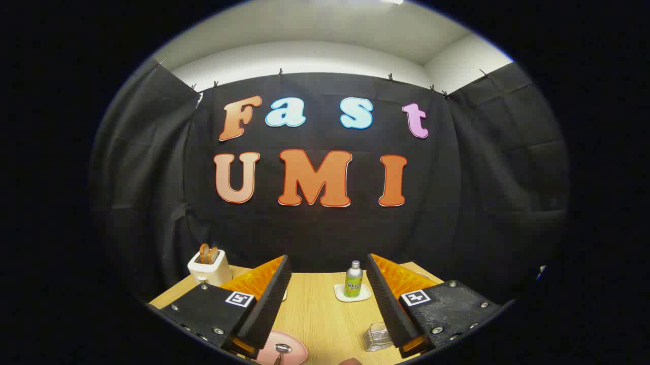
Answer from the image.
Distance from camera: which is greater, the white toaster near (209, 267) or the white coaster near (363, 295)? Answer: white coaster
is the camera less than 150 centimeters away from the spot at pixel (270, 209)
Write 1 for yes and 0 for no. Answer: 1
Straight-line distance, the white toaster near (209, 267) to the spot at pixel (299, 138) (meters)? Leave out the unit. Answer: 0.751
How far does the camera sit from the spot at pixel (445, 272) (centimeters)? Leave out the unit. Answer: 76.7
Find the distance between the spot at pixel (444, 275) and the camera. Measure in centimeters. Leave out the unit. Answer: 76.3
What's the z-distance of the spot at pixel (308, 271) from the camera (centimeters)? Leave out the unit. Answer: 77.9
